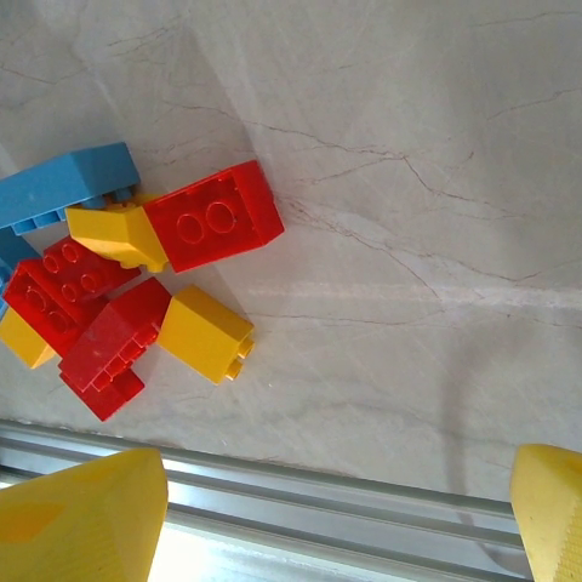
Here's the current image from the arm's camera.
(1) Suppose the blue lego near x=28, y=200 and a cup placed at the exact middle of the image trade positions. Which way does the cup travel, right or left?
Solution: Left.
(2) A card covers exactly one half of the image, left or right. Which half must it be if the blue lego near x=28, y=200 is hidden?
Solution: Left.
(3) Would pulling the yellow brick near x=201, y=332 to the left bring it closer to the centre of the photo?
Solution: No.
